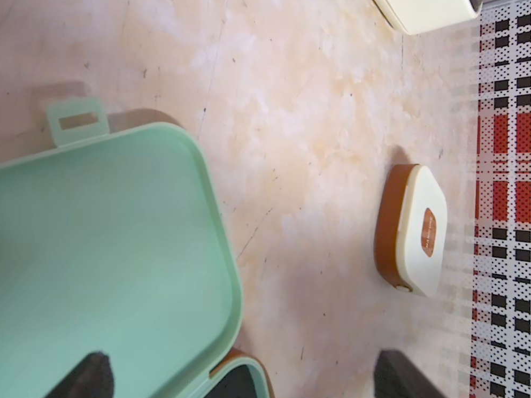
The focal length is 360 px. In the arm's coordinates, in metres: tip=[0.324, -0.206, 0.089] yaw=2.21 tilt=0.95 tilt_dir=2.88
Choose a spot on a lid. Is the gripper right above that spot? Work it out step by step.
Lid: pixel (82, 255)
Spot straight below the gripper: (110, 312)
Error right in the picture: about -0.012 m
Error up in the picture: about 0.023 m
Picture right, in the arm's axes = (cos(yaw), sin(yaw)) = (cos(2.21), sin(2.21)) = (-0.597, 0.803)
Picture up, in the arm's axes = (-sin(yaw), cos(yaw)) = (-0.803, -0.597)
Move = error right * picture right + error up * picture up = -0.012 * (-0.597, 0.803) + 0.023 * (-0.803, -0.597) = (-0.011, -0.023) m
Target = tip + move = (0.324, -0.206) + (-0.011, -0.023) = (0.313, -0.229) m
Distance to move = sqrt((-0.011)^2 + (-0.023)^2) = 0.025 m
Lined up (within 0.02 m)? 0.025 >= 0.02, so no
